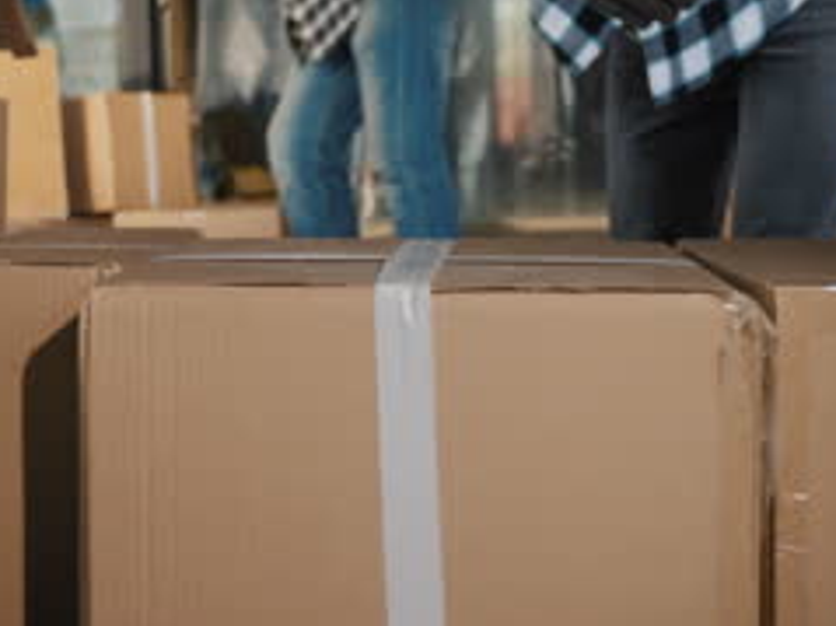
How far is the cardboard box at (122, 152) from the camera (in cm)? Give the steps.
Opposite edges: (66, 152), (194, 152)
Real size ≈ 30.7 cm
Apparent size = 194 - 66 = 128 px
Focal length ≈ 1360 px
Depth = focal length · real size / apparent size = 1360 · 30.7 / 128 = 326.2 cm
